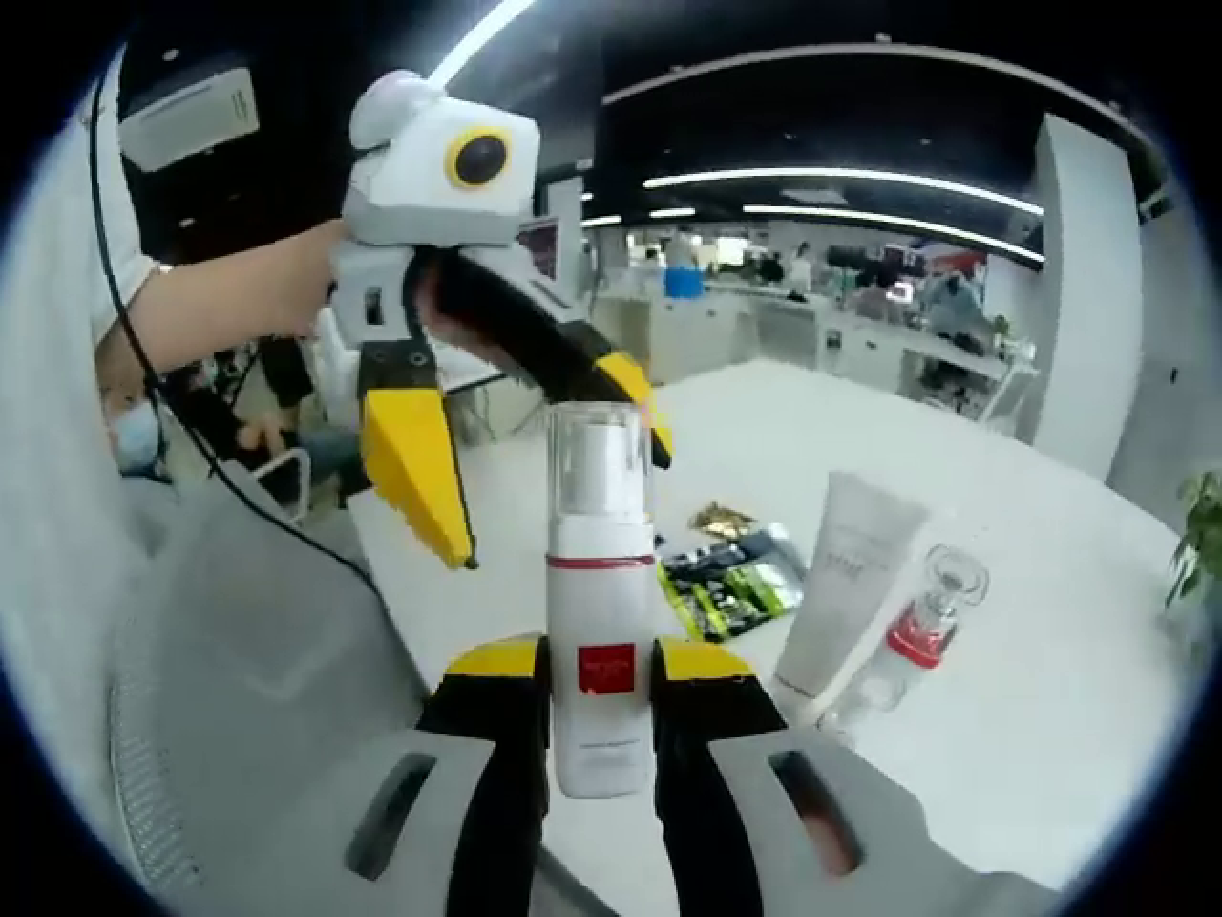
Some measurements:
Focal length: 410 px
what depth is the slim bottle seen at column 600, row 526 at
In m, please. A rough figure will do. Use a full sentence.
Answer:
From where the picture was taken, the slim bottle seen at column 600, row 526 is about 0.10 metres away.
what depth is the white tube seen at column 867, row 530 at
In m, please. A rough figure will do. Use a full sentence.
Answer:
From where the picture was taken, the white tube seen at column 867, row 530 is about 0.17 metres away.
How wide do my fingers need to spread to hold the slim bottle seen at column 600, row 526, in m? A rough figure will do. Use a full sentence.
Answer:
Measured across, the slim bottle seen at column 600, row 526 comes to 0.03 metres.
